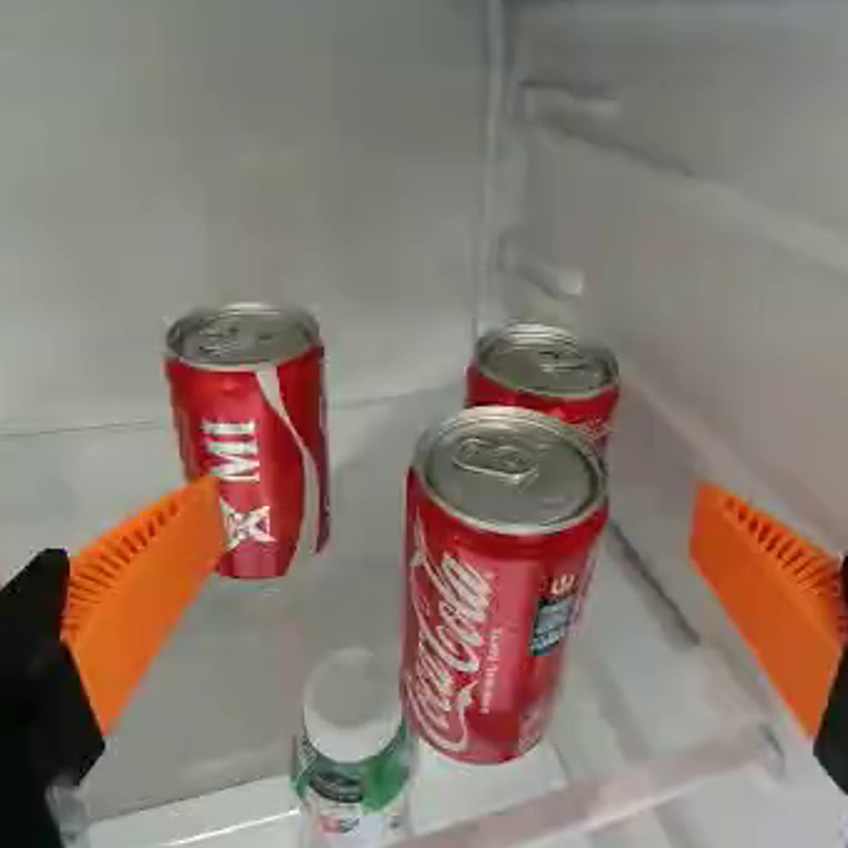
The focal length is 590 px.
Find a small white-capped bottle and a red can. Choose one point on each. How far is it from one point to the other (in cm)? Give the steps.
Small white-capped bottle: at (357, 749), depth ≈ 23.2 cm
Red can: at (507, 589), depth ≈ 15.1 cm
Offset in the image plane ≈ 10.7 cm
Depth offset = 23.2 − 15.1 = 8.1 cm
Distance = √(offset in the image plane² + depth offset²) = √(10.7² + 8.1²) = 13.4 cm
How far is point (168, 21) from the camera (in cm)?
28.6
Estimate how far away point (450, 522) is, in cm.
14.8
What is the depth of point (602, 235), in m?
0.270
